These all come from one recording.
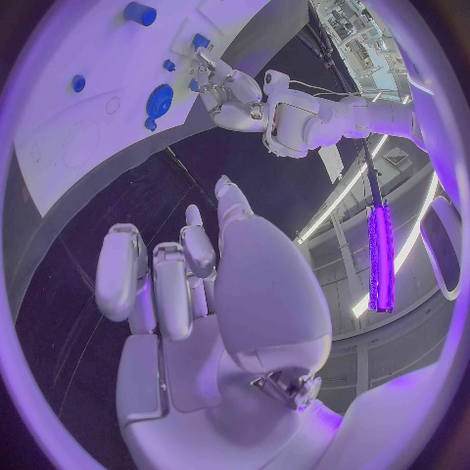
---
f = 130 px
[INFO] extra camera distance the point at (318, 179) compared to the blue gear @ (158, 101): 82.8 centimeters
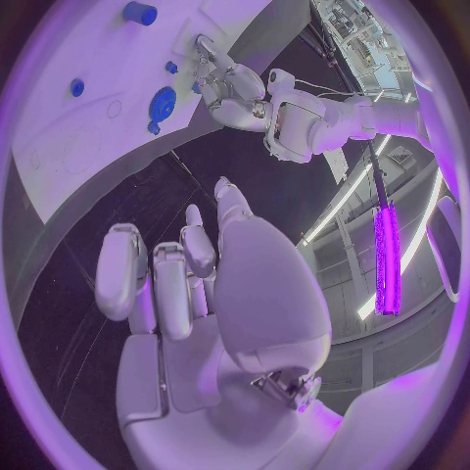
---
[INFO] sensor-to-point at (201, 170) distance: 96.9 centimeters
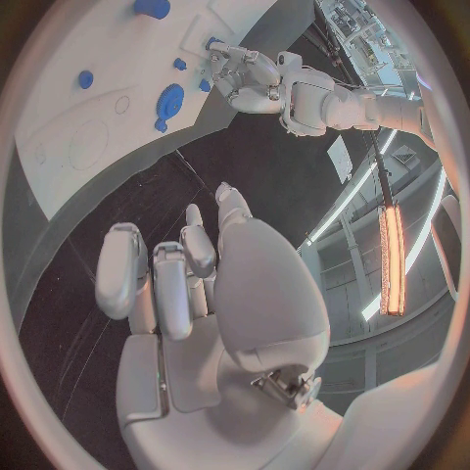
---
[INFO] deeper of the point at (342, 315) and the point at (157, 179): The point at (342, 315)
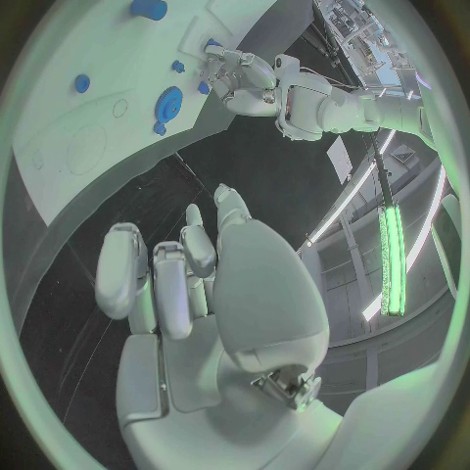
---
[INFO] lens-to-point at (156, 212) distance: 75.5 centimeters
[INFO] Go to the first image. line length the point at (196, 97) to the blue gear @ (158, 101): 16.5 centimeters
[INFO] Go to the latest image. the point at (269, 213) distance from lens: 108.6 centimeters
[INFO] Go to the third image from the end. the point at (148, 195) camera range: 71.3 centimeters
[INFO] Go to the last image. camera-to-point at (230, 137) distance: 88.1 centimeters
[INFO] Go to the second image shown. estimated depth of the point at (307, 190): 101.6 centimeters
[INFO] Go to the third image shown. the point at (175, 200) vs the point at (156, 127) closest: The point at (156, 127)
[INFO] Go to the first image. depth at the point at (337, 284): 218.5 centimeters
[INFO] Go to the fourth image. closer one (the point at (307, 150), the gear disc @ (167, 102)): The gear disc @ (167, 102)
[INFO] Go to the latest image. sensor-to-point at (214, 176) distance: 98.7 centimeters
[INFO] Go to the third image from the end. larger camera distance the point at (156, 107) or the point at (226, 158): The point at (226, 158)
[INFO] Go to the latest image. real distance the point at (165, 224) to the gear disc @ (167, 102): 70.5 centimeters
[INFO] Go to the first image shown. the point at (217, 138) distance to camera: 88.7 centimeters
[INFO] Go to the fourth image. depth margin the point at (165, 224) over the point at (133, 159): 57.6 centimeters
